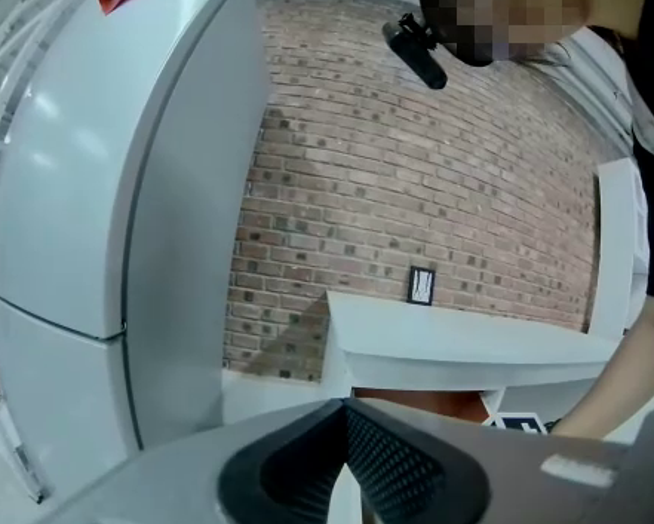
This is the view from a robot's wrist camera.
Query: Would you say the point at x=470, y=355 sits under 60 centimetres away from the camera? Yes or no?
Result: yes
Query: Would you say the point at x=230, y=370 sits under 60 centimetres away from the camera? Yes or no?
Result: no
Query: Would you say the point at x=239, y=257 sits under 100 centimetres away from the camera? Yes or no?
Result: yes
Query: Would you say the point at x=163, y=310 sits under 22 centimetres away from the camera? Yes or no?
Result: no
